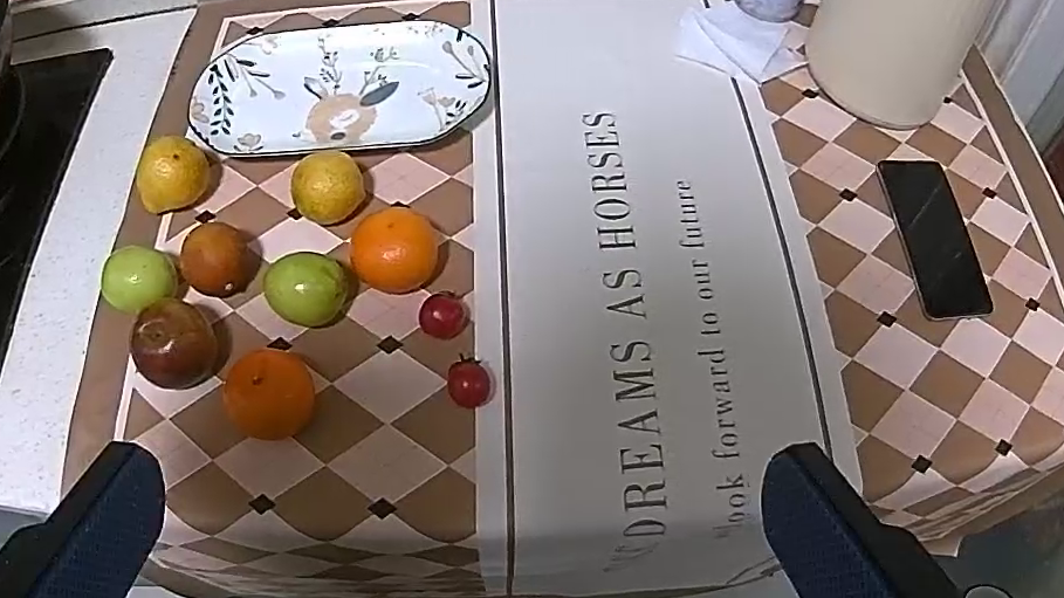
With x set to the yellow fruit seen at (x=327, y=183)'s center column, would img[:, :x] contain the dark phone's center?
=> No.
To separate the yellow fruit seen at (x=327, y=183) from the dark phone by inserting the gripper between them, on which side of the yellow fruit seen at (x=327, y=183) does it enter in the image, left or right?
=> Right.
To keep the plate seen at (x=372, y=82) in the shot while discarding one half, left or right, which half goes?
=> Right.
